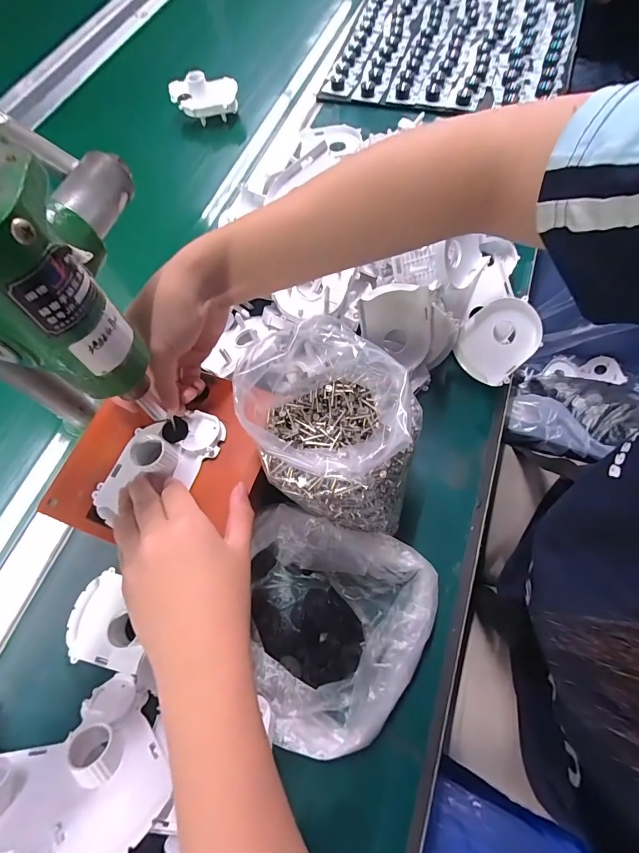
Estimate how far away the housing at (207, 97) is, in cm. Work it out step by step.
Opposite edges: (168, 91), (238, 91)
True size ≈ 10.5 cm
Size in the image = 238 - 168 = 70 px
Focal length ≈ 390 px
Distance = focal length × true size / size in the image = 390 × 10.5 / 70 = 58.5 cm
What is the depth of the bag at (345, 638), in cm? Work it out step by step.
Opposite edges: (325, 518), (325, 760)
True size ≈ 17.5 cm
Size in the image = 760 - 518 = 242 px
Distance = focal length × true size / size in the image = 390 × 17.5 / 242 = 28.2 cm
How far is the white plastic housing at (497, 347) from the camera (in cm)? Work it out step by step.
Opposite edges: (530, 305), (466, 372)
True size ≈ 9.4 cm
Size in the image = √((530 - 466)² + (372 - 305)²) = 93 px
Distance = focal length × true size / size in the image = 390 × 9.4 / 93 = 39.4 cm
